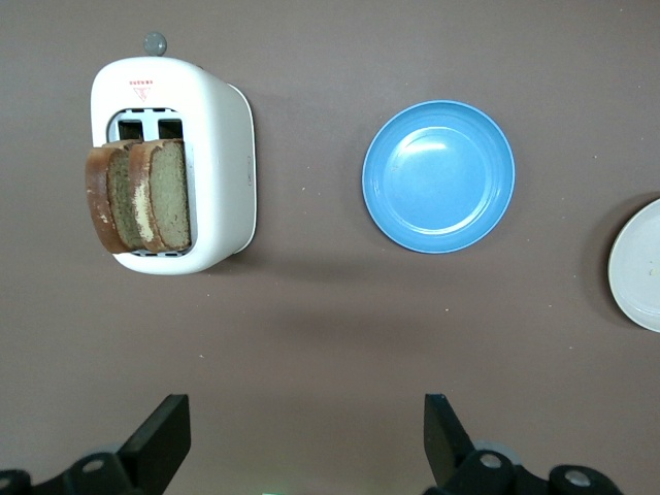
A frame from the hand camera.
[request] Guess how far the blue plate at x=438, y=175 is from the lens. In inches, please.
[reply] 21in
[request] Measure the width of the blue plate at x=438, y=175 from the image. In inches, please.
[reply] 8in
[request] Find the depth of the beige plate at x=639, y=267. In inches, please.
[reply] 21in
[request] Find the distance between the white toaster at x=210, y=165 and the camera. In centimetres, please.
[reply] 41cm
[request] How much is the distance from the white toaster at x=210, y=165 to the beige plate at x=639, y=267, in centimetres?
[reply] 57cm
